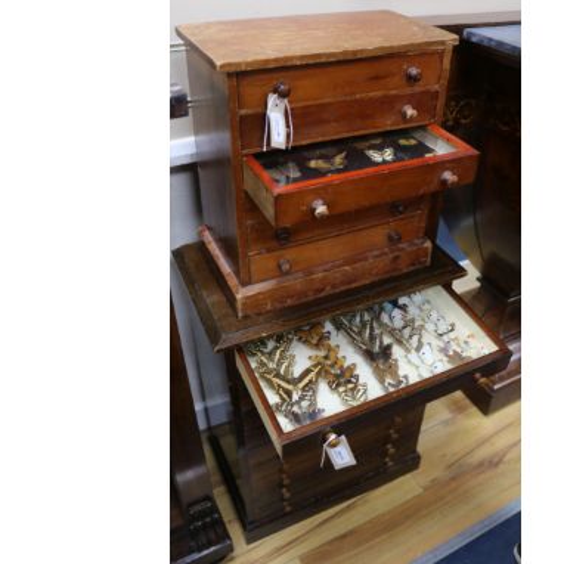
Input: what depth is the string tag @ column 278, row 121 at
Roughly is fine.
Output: approximately 4 ft
